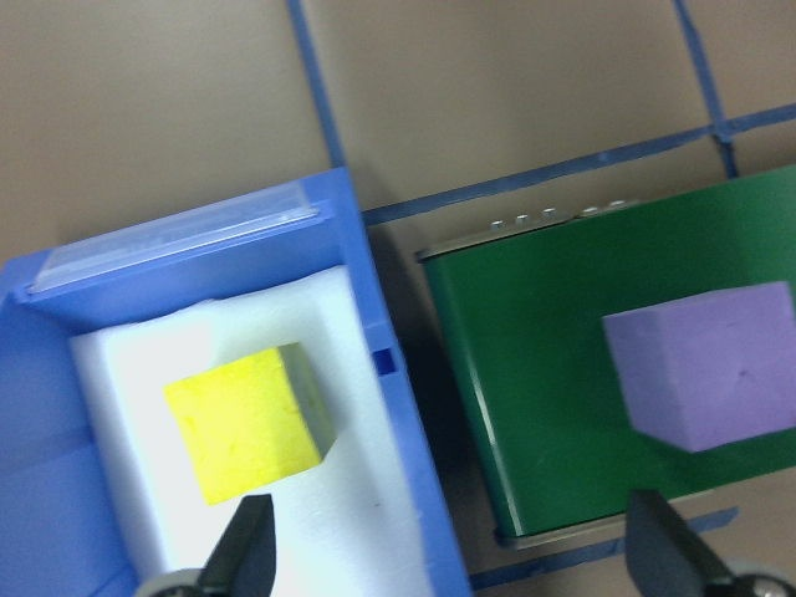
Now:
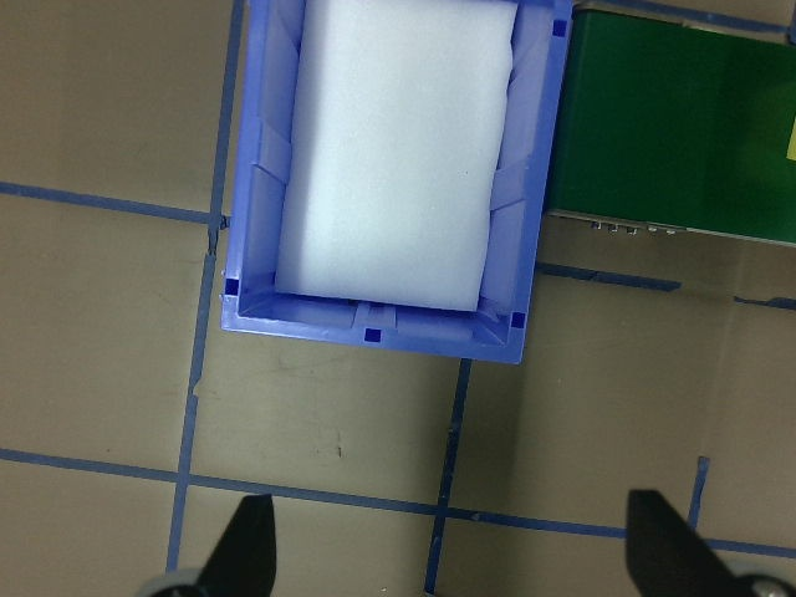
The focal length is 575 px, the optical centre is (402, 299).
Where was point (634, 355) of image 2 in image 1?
out of view
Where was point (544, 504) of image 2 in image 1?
out of view
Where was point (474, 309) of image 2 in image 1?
out of view
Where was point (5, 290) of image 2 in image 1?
out of view
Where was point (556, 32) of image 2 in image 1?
[382, 370]
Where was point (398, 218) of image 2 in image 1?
out of view
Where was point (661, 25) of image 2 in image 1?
[541, 234]
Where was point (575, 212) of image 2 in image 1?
[536, 538]
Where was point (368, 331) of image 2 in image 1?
out of view
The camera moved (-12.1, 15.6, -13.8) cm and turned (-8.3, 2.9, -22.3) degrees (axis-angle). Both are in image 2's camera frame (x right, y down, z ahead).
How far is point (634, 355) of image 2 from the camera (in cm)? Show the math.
Same point in image 1: out of view, so can't triangulate
Depth by eye ≈ 52.0 cm
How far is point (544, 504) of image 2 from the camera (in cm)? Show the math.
Same point in image 1: out of view, so can't triangulate
Depth by eye ≈ 53.0 cm
